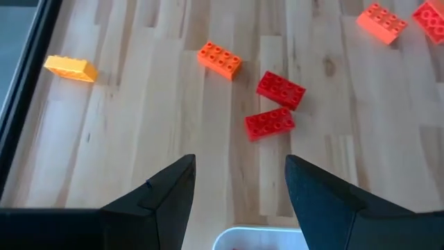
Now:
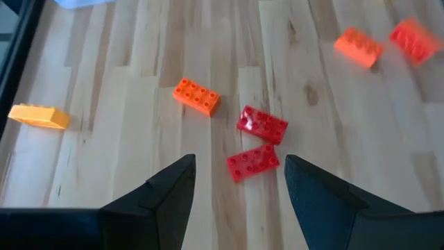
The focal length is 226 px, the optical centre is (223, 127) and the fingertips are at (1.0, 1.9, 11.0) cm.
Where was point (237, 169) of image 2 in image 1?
[254, 128]
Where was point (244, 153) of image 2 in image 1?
[262, 115]
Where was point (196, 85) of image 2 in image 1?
[221, 49]
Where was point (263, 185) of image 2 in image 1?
[278, 144]
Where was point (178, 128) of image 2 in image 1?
[201, 88]
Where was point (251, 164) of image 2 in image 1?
[268, 125]
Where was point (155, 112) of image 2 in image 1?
[179, 72]
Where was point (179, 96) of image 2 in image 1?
[203, 58]
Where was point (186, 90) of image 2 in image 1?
[211, 53]
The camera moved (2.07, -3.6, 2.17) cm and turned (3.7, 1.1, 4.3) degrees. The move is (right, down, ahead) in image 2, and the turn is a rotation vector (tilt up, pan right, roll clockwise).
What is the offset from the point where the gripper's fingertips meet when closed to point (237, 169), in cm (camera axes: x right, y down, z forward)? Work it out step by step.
Match in image 1: (254, 128)
Lens distortion: small
With the camera's turn undone = (254, 128) rotated by (-3.7, -1.1, -4.3) degrees = (250, 140)
Shift in y = 140 - 169 = -29 px
Pixels from centre = 140 - 127 = 13 px
Depth = (focal length * move down - pixels from centre * move ahead) / shift = (226 * (-3.6) - 13 * 2.17) / (-29) = (-813.6 - 28.21) / (-29) = -841.81 / (-29) = 29.0 cm
Right of the camera = (x - centre x) * depth / focal length = (237 - 223) * 29.0 / 226 = 1.8 cm
Down from the camera = (y - centre y) * depth / focal length = (169 - 127) * 29.0 / 226 = 5.4 cm
Offset = (right, down, depth) - fingertips = (1.8, 5.4, 29.0) - (1.0, 1.9, 11.0) = (0.8, 3.5, 18.0) cm
Between the fingers? no
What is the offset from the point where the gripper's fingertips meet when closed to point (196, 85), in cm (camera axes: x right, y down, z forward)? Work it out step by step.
Match in image 1: (221, 49)
Lens distortion: small, but the shift is too small to rely on once the turn is undone
Depth by eye: about 32.9 cm
Right of the camera = (x - centre x) * depth / focal length = (196 - 223) * 32.9 / 226 = -3.9 cm
Down from the camera = (y - centre y) * depth / focal length = (85 - 127) * 32.9 / 226 = -6.1 cm
Offset = (right, down, depth) - fingertips = (-3.9, -6.1, 32.9) - (1.0, 1.9, 11.0) = (-4.9, -8.0, 21.9) cm
Between the fingers? no
